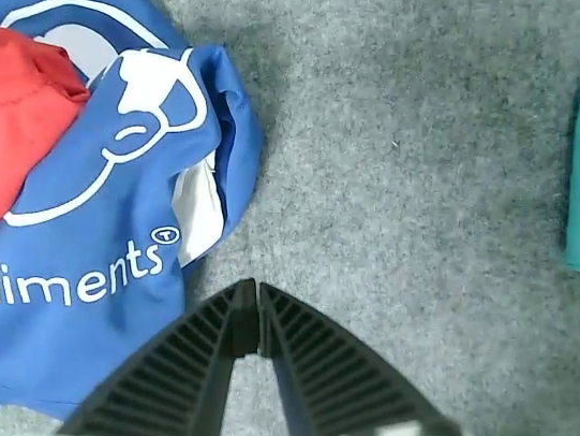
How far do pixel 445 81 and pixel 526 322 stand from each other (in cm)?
13.0

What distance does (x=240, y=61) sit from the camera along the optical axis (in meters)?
0.248

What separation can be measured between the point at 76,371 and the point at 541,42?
0.268 metres

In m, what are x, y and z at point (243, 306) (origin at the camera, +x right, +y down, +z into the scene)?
(-0.011, 0.022, 0.119)

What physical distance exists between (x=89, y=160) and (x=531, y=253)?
0.213 meters

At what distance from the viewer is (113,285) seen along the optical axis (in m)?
0.209

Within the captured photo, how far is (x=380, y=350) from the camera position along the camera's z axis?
26.0 cm

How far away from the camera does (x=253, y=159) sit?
22.2cm

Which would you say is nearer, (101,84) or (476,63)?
(101,84)

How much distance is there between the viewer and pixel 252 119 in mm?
207

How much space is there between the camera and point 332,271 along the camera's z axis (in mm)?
258

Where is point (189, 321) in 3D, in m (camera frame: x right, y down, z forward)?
(-0.023, 0.024, 0.111)

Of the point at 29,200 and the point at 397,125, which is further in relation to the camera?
the point at 397,125

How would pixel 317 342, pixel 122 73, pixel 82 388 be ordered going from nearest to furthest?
1. pixel 317 342
2. pixel 122 73
3. pixel 82 388

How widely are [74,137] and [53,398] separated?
5.22 inches

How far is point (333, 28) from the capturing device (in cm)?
24.3

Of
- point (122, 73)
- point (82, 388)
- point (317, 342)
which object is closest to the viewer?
point (317, 342)

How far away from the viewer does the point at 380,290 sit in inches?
10.12

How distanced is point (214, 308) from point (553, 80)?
0.683ft

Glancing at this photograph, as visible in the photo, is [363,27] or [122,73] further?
[363,27]

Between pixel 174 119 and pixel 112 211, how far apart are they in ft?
0.151

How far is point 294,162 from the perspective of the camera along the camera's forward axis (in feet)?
0.829

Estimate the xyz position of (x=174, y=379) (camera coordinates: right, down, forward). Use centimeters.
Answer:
(-2.2, 3.1, 9.3)
